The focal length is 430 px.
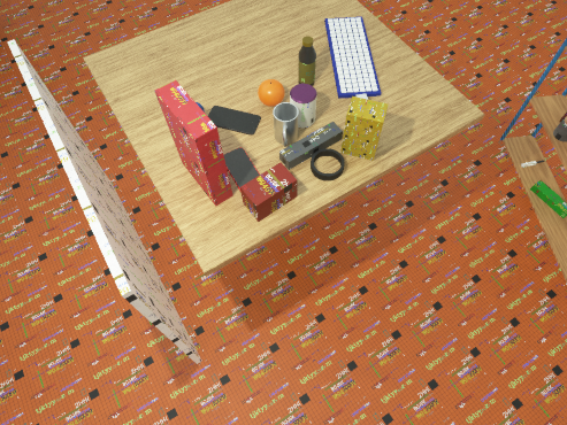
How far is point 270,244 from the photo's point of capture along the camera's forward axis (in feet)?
5.910

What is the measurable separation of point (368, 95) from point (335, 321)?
84.0 centimetres

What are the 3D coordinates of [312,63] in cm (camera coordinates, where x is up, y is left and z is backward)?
(43.3, -8.4, -124.6)

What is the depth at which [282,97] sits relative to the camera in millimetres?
1256

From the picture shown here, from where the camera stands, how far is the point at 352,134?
1124 mm

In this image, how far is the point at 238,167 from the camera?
3.871ft

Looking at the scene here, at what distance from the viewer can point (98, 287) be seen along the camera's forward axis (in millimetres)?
1728

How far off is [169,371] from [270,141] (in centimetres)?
92.0

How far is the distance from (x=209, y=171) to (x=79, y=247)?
107.9 centimetres

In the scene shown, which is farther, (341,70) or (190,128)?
(341,70)

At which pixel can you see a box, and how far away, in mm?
(362, 128), 1089 mm

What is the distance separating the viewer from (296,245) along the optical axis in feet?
5.893

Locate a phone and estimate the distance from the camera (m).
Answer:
[235,120], 1.260 m

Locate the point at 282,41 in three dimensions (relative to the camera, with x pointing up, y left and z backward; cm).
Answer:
(56.9, 0.3, -143.0)

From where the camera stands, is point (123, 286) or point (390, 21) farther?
point (390, 21)

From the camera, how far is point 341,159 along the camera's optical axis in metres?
1.168

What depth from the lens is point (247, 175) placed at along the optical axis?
45.93 inches

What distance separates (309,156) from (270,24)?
575 mm

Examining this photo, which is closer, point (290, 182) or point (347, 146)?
point (290, 182)
